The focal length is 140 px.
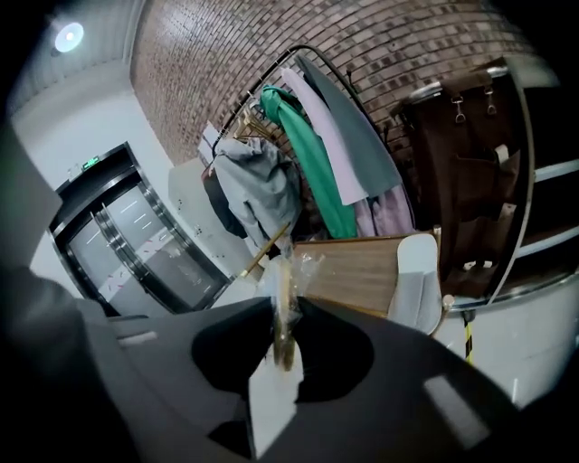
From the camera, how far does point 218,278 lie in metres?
2.169

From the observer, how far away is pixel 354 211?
46.2 cm

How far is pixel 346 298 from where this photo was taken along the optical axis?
1.202 ft

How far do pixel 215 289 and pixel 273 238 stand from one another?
213.5 centimetres

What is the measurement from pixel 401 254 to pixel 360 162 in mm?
289

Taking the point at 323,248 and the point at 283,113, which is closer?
the point at 283,113

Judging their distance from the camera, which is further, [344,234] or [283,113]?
[344,234]

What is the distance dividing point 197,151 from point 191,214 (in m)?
0.746

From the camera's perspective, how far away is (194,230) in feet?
5.540

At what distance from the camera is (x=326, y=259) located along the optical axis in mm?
540

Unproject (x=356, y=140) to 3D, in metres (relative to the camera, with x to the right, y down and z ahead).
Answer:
(0.182, -0.242, 0.307)

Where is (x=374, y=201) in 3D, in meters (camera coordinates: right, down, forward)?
(0.351, -0.120, 0.500)

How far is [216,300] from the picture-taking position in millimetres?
2075

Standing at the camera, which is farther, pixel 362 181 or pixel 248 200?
pixel 248 200

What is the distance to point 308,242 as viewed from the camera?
2.296 ft

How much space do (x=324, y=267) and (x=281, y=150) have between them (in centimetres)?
81.3

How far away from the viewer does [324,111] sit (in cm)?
32.3

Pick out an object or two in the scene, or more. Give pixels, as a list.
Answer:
- slipper (282, 298)
